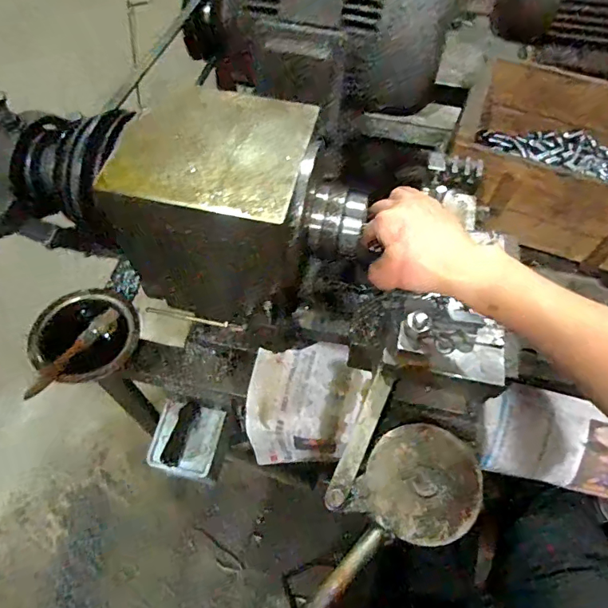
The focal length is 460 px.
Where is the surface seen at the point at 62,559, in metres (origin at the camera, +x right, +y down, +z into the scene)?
(-0.628, 0.665, 1.210)

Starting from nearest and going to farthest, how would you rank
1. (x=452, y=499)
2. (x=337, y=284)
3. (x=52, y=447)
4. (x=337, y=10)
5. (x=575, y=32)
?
(x=452, y=499) < (x=337, y=284) < (x=337, y=10) < (x=575, y=32) < (x=52, y=447)

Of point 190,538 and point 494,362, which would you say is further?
point 190,538

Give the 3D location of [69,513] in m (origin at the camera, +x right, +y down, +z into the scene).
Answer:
(-0.632, 0.565, 1.255)

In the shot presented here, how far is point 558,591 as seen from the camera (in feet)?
1.893

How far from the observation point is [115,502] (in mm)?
1260

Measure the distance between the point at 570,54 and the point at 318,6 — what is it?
24.01 inches

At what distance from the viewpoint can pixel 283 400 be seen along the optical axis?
0.620 meters

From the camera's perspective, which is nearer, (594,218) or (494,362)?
(494,362)

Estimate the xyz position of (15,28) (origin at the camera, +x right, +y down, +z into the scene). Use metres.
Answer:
(-0.944, -0.903, 1.522)

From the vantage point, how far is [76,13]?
5.189ft

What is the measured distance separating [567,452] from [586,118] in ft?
1.821

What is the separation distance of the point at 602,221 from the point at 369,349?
0.436m

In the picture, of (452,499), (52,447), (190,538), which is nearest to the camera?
(452,499)

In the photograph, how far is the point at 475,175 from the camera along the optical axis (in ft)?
1.949

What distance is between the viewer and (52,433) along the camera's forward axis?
1.341 meters

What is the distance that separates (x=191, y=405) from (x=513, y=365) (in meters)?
0.422

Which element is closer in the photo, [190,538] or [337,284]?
[337,284]

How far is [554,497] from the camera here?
0.630m

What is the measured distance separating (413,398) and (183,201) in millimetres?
287

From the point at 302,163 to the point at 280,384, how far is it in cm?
30.1

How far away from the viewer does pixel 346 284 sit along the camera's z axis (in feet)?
1.761

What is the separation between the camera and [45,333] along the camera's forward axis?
0.591m
